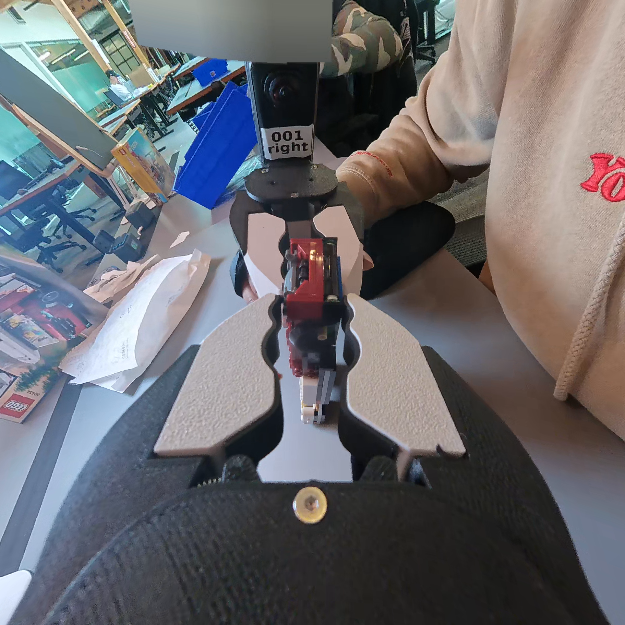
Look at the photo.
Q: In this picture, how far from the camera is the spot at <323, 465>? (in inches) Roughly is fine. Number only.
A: 9
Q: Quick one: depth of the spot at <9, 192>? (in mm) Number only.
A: 3283
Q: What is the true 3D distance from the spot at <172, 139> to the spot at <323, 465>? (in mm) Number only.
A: 5488
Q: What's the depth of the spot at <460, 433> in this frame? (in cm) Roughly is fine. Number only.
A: 7
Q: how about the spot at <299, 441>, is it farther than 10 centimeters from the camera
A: yes
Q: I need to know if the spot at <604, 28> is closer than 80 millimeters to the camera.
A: no
